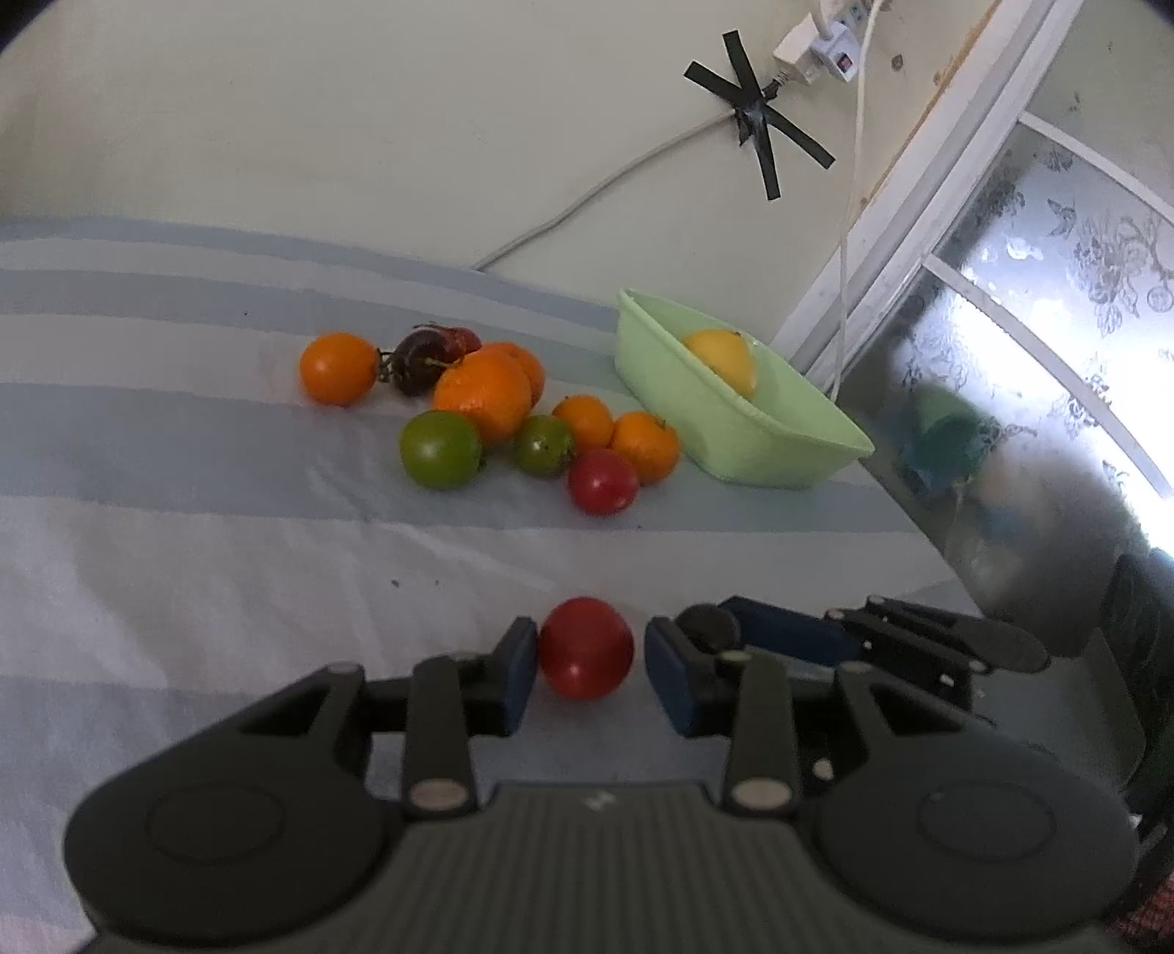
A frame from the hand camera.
<question>If this scene were split into depth-ordered layers for compositing, would the layer for the large yellow fruit at (723, 352) sit below the layer for the green fruit at (442, 452)?</question>
<answer>yes</answer>
<question>Does the pale green tub at (792, 439) lie within pixel columns width / 2 to width?</question>
<answer>yes</answer>
<question>Pushing the large yellow fruit at (723, 352) over toward the green fruit at (442, 452): right or left, camera view?</question>
<answer>left</answer>
<question>Pushing the large yellow fruit at (723, 352) over toward the green fruit at (442, 452): right or left, camera view?</question>
<answer>left</answer>
